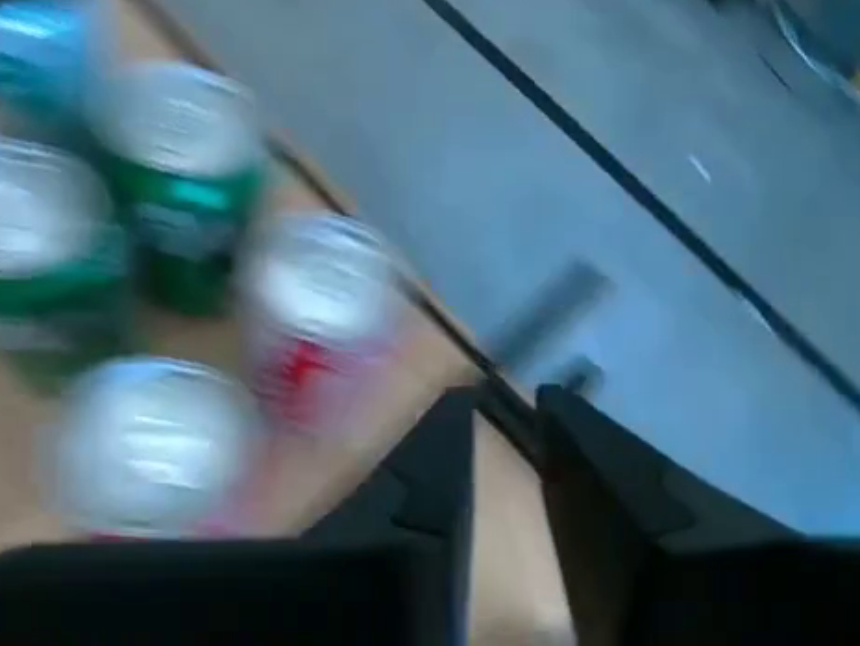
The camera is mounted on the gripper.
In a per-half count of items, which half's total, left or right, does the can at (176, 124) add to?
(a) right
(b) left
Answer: (b) left
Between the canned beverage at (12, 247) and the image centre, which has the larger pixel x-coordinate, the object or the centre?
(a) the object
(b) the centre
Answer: (b) the centre
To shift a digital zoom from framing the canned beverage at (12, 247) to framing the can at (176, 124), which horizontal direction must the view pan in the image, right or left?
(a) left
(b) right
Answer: (b) right
